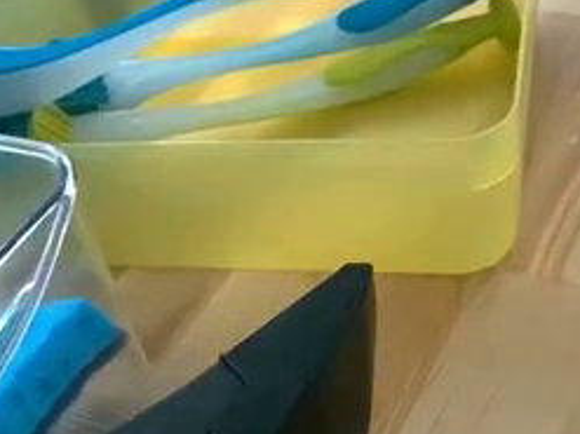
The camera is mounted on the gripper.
Prompt: Depth check: which is nearer the camera, the point at column 10, row 24 or the point at column 332, row 238?
Response: The point at column 332, row 238

Prompt: Distance from camera: which is greater, the point at column 395, row 193 or the point at column 569, row 102?
Response: The point at column 569, row 102

Prompt: How far is the point at column 287, row 125 from me, looking through this camera?
Response: 35.7 centimeters

Prompt: Is the point at column 560, row 163 in excess of 21 centimeters from the lens? (yes/no)
Response: Yes

Prompt: Does the point at column 552, row 19 fall at a range of less than 64 centimeters from the camera? (yes/no)
Response: Yes

Prompt: How far apart, point to point, are the point at column 287, row 125 and the point at column 569, row 102?
Response: 12.9 centimeters

